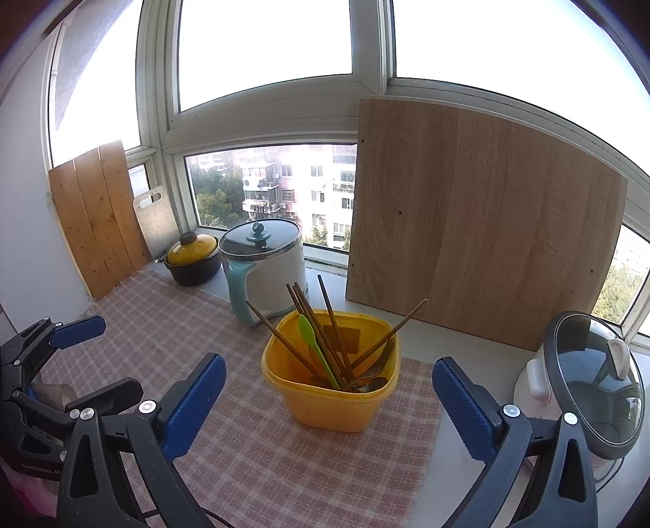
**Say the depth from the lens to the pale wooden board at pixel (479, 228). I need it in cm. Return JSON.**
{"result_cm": 36.1}

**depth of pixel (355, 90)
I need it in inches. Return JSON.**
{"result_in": 14.4}

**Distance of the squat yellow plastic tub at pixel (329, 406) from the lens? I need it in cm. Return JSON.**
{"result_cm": 24.0}

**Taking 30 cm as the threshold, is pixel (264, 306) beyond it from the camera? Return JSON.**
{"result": true}

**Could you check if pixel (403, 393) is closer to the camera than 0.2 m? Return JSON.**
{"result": false}

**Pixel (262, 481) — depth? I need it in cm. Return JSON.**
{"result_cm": 24.3}

